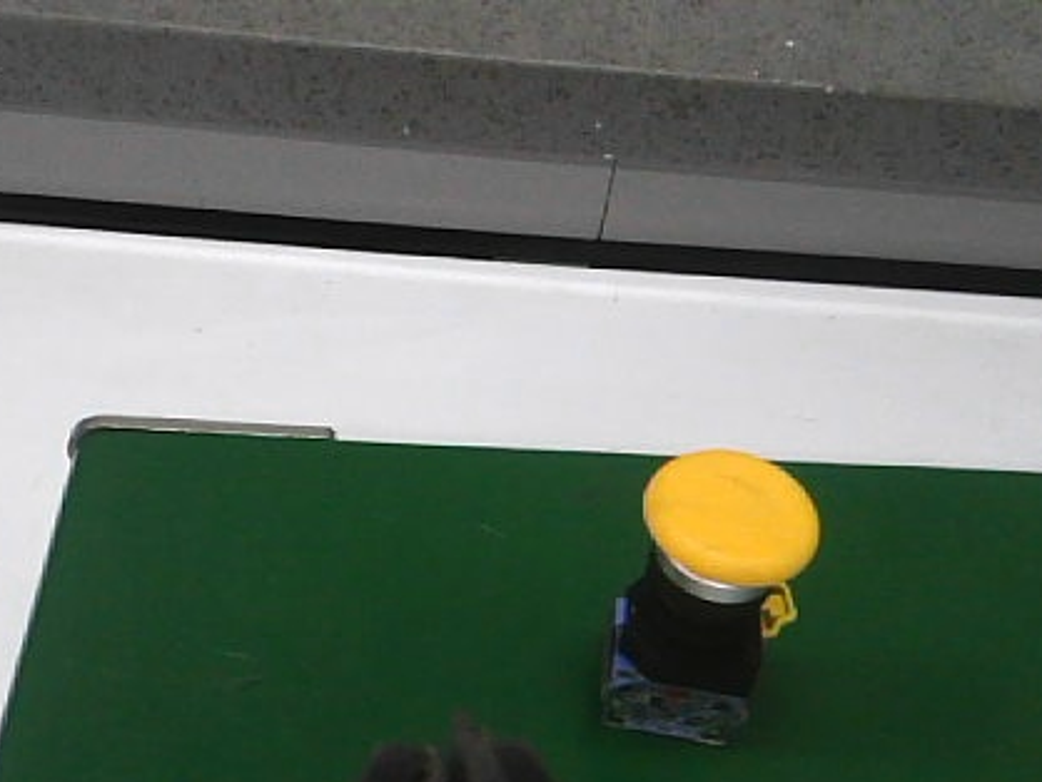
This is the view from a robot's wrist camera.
the yellow button at (731, 516) real width: 38 millimeters
far object the grey speckled ledge at (808, 125) vs the yellow button at (731, 516): the grey speckled ledge
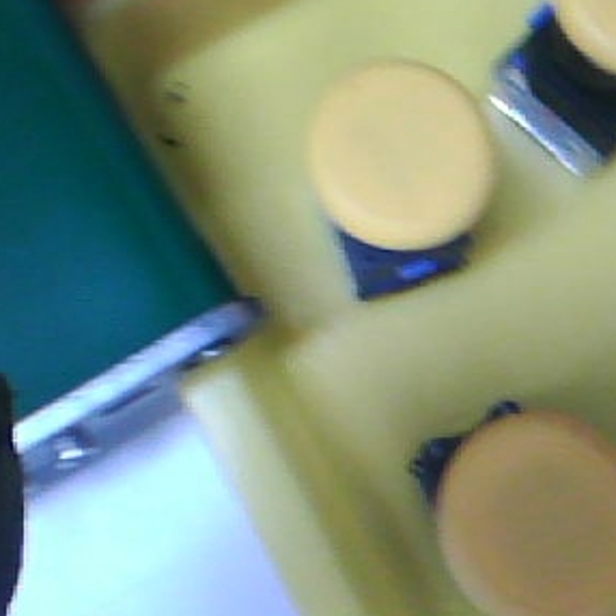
the yellow-capped button at (403, 166) real width: 36 millimeters
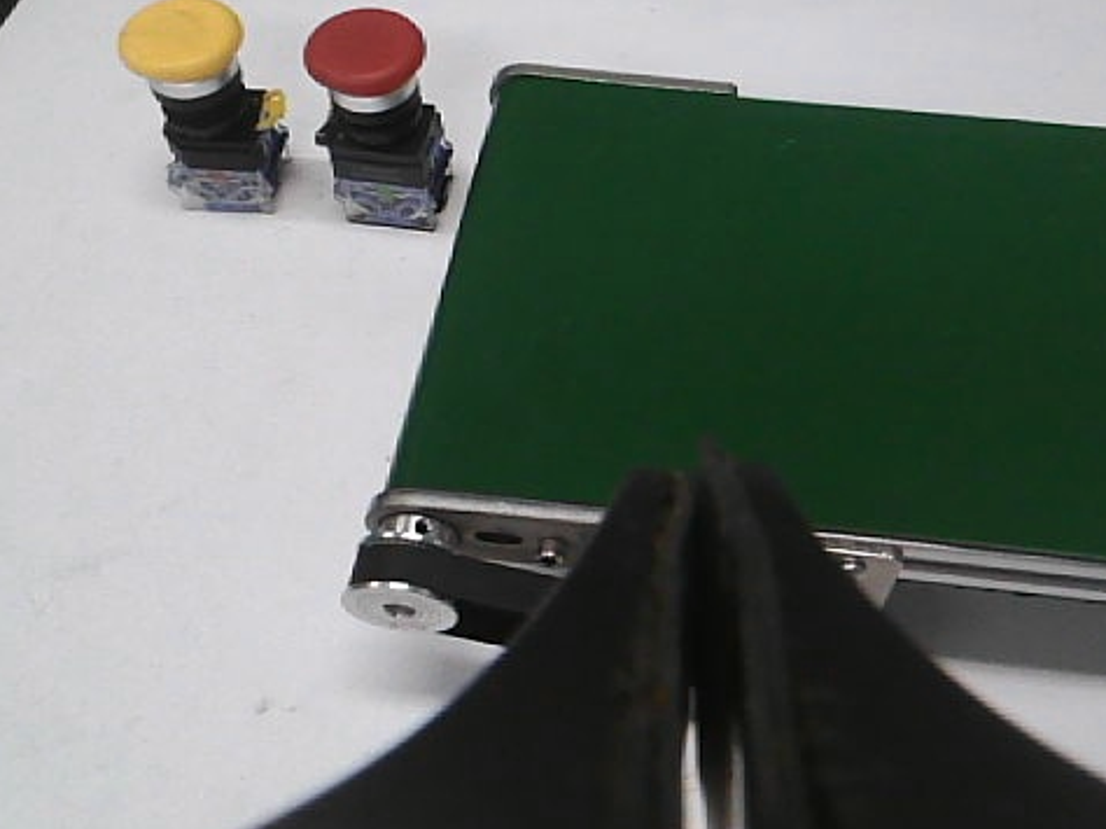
the red button at (365, 52) real width: 37 millimeters
